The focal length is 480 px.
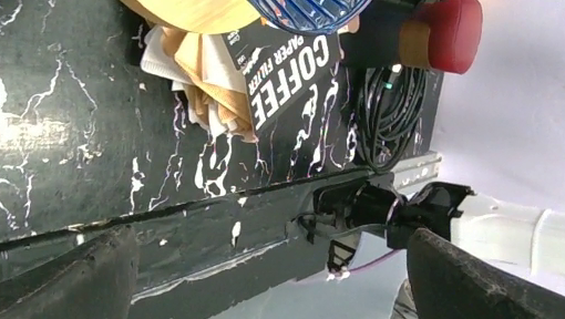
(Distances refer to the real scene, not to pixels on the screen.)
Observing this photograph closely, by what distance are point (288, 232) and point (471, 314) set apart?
0.450m

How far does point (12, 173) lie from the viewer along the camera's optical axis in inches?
11.28

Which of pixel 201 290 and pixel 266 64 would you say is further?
pixel 201 290

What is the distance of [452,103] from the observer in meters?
0.839

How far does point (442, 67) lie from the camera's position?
1.540 feet

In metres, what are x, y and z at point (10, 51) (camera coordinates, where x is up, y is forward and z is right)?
(0.061, 0.270, -0.154)

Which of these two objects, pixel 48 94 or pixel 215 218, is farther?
pixel 215 218

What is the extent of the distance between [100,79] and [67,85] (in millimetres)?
23

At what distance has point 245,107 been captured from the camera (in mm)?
352

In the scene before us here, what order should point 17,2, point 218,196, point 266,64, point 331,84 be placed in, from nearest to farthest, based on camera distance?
point 17,2 → point 266,64 → point 218,196 → point 331,84

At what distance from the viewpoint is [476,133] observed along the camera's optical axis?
82.0cm

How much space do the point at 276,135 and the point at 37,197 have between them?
23.9cm

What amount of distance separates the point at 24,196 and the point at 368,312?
0.630m

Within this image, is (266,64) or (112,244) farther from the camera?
(266,64)

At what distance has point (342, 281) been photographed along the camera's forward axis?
686 mm

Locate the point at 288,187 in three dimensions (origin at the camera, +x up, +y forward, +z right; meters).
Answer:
(-0.031, 0.524, 0.007)

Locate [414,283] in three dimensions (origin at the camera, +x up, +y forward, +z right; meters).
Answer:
(-0.035, 0.137, 0.038)

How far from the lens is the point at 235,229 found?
0.472 metres

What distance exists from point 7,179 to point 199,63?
137 mm

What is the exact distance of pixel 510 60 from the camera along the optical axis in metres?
0.773

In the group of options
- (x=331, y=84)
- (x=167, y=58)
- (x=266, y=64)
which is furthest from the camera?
(x=331, y=84)

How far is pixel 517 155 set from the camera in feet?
2.568

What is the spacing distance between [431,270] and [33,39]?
26.0cm
